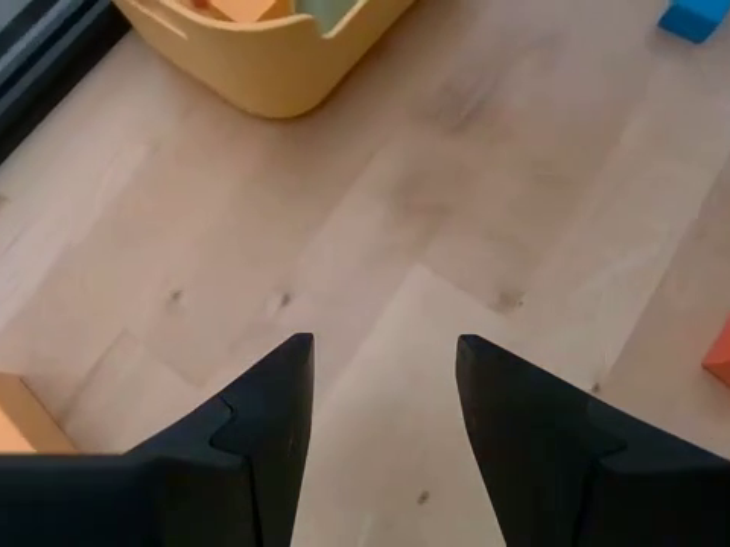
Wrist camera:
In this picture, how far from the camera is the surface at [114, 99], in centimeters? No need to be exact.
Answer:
26 centimeters.
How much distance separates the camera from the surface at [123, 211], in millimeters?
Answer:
238 millimeters.
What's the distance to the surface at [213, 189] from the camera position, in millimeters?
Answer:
241 millimeters.
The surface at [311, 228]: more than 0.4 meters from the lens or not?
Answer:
No.
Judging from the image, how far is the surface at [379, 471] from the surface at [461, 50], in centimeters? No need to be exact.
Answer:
21 centimeters.
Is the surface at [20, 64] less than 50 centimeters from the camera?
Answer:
Yes.
